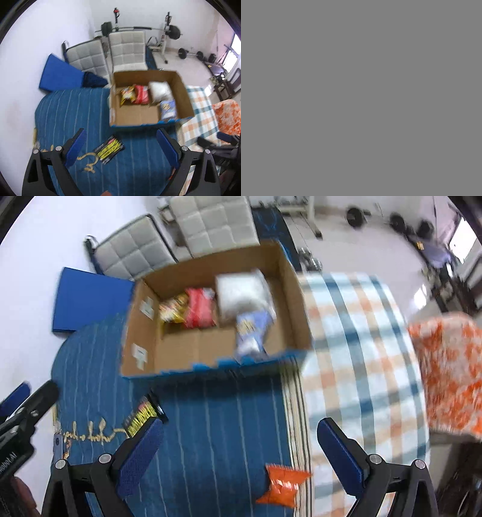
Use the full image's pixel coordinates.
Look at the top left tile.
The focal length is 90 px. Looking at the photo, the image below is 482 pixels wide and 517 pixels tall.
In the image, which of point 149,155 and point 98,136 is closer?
point 149,155

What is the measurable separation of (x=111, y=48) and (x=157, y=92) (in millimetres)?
763

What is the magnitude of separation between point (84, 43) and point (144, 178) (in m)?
1.046

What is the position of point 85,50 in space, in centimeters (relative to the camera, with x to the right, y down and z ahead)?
(-34.1, -49.3, 74.0)

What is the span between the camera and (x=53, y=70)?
53.5 cm

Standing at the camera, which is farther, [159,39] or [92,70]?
[159,39]

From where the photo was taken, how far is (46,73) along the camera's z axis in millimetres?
480

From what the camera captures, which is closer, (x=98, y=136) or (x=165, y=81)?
(x=98, y=136)

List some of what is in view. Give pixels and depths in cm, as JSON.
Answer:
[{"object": "blue mat", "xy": [60, 75], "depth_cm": 59.7}, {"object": "red packet", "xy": [141, 94], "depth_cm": 43.1}, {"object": "yellow snack bag", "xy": [127, 94], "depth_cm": 42.3}, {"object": "white bag", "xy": [160, 90], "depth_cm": 40.8}, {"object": "open cardboard box", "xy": [132, 119], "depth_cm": 41.1}, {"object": "pale blue tissue pack", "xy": [168, 108], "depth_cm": 36.9}]

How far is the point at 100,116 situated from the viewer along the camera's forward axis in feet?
1.401

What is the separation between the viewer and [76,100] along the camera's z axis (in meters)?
0.468

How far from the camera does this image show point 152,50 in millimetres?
1885

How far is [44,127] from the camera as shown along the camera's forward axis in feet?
1.229

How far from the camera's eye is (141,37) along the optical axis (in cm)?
78.9

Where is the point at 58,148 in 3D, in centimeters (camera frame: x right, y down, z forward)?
(-5.7, 4.2, 6.3)

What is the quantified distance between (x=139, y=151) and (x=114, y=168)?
130mm

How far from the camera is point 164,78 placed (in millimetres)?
444

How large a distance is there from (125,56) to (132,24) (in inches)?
44.65
